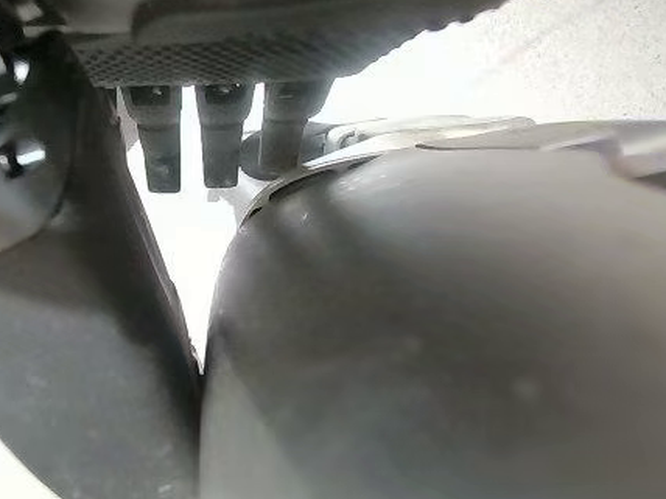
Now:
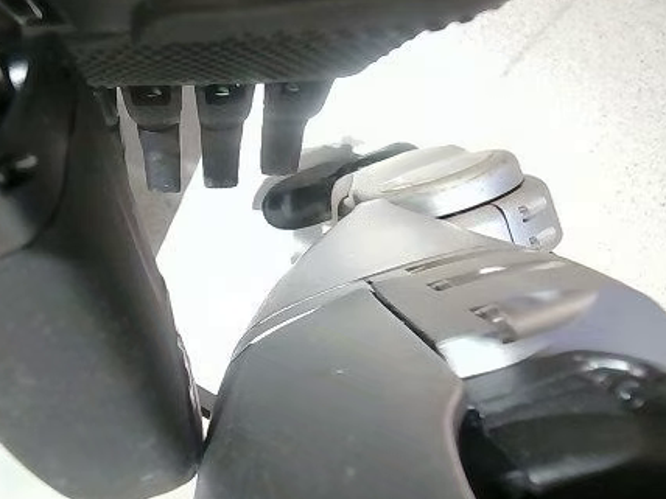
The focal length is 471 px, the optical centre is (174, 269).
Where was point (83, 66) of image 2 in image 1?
on the gripper
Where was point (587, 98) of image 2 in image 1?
hidden
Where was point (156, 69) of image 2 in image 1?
on the gripper
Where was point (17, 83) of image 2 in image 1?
on the gripper
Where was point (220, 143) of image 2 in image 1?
on the gripper
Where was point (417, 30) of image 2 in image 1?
on the gripper
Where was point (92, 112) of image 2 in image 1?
on the gripper
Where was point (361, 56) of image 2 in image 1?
on the gripper
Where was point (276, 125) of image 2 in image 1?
on the gripper
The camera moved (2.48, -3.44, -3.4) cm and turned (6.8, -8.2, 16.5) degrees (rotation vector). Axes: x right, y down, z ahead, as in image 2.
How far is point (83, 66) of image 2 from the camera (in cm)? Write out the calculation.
In image 1: it moves with the camera, so can't triangulate
Depth ≈ 6.8 cm
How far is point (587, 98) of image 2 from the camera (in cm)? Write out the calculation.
In image 1: hidden, so can't triangulate
Depth ≈ 54.1 cm
